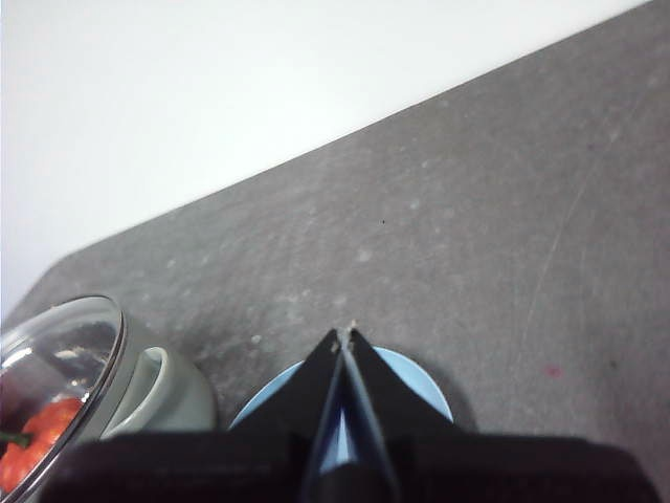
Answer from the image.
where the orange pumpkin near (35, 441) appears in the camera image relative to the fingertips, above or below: below
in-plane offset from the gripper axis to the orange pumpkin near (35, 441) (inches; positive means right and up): [-9.3, -7.7]
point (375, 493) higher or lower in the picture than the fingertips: lower
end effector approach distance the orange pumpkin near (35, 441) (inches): 6.7
